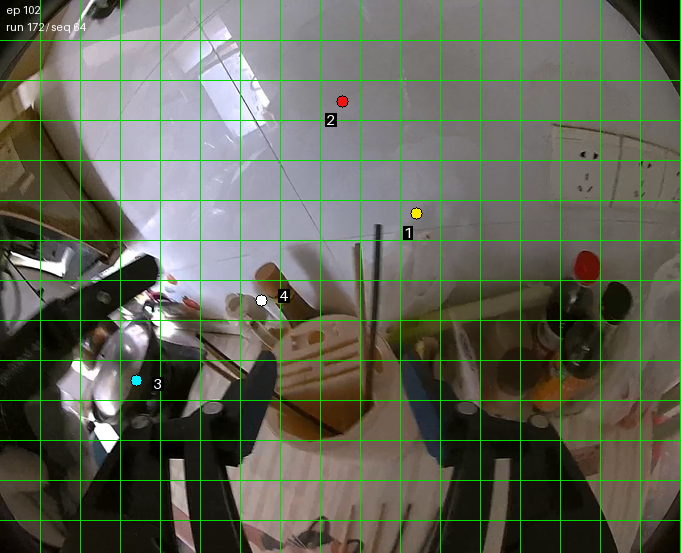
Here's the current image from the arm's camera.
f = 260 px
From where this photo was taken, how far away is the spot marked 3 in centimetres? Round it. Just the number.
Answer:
44
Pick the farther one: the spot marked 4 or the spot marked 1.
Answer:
spot marked 4
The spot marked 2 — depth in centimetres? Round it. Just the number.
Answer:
18
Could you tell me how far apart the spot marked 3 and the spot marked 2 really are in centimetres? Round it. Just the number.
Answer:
64
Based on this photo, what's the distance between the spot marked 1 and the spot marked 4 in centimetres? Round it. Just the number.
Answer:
33
